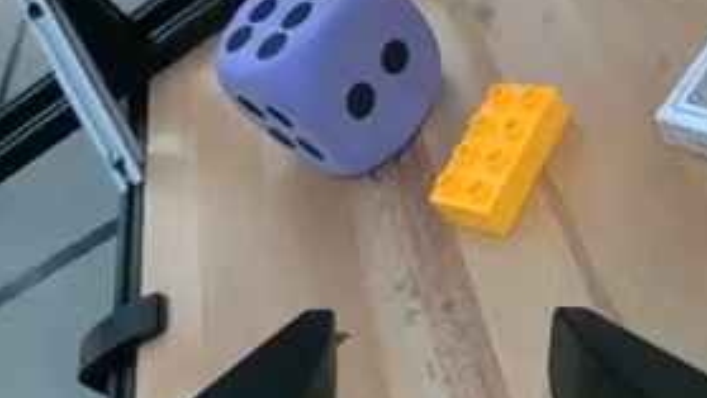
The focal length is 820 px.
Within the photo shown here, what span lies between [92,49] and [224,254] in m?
0.220

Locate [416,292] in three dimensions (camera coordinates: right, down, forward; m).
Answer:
(0.027, 0.040, 0.349)

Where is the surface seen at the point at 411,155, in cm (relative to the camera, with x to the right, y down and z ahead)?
(2.8, -2.1, 40.0)

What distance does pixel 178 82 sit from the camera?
580mm

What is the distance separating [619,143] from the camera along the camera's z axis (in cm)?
33.3

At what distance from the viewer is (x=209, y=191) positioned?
48.0cm

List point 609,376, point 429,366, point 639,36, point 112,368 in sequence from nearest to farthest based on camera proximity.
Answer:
point 609,376 < point 429,366 < point 639,36 < point 112,368

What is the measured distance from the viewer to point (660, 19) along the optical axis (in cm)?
36.0

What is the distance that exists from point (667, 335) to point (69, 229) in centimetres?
226.5

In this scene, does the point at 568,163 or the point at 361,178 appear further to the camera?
the point at 361,178

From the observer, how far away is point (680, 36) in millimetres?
347

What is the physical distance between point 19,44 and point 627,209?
128.60 inches

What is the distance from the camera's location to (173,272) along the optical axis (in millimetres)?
456

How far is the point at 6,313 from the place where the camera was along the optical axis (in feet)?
7.451

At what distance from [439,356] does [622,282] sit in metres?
0.076

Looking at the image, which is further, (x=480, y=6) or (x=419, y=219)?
(x=480, y=6)

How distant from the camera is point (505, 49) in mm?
405
